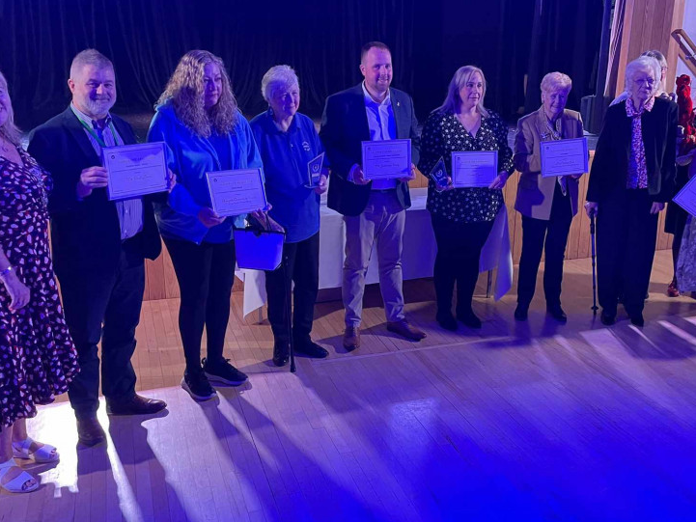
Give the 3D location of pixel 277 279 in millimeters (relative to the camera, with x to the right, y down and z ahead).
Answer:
(-305, 80, 2919)

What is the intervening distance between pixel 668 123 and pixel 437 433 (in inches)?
75.3

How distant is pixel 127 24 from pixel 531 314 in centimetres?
448

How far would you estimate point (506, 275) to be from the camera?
3660mm

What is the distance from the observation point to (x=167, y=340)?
3.41 m

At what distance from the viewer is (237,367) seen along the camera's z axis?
10.1 ft

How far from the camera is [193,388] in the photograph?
9.01 feet

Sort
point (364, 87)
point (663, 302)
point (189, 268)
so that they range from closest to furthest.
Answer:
1. point (189, 268)
2. point (364, 87)
3. point (663, 302)

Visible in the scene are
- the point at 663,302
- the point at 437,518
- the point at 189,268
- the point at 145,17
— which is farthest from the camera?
the point at 145,17

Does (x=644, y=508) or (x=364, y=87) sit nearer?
(x=644, y=508)

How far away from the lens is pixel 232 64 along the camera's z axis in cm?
660

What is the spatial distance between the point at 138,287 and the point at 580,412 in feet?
5.83

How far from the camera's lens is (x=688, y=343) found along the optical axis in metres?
3.26

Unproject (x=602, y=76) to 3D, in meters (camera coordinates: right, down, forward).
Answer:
(2.26, -1.64, 5.72)

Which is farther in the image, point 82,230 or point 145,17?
point 145,17

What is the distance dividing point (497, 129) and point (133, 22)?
4149 mm

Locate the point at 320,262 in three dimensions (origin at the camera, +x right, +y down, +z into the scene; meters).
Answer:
(-0.15, 0.01, 3.64)

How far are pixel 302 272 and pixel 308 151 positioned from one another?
54 centimetres

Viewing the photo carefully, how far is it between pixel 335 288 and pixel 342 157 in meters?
1.13

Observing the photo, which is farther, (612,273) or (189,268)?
(612,273)

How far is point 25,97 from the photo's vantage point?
18.9ft

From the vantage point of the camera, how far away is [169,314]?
149 inches

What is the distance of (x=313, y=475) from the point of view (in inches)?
88.1
